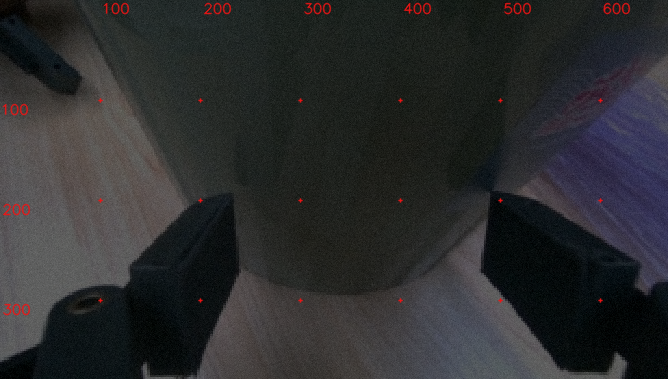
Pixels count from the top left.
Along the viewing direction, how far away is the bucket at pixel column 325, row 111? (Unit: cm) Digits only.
7
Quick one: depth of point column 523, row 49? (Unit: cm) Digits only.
7
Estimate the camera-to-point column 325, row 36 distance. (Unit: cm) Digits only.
6
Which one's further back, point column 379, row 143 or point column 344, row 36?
point column 379, row 143
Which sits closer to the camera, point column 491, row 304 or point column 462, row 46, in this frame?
point column 462, row 46
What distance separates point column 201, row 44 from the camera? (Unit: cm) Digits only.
7
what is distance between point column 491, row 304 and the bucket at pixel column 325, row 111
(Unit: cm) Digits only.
13
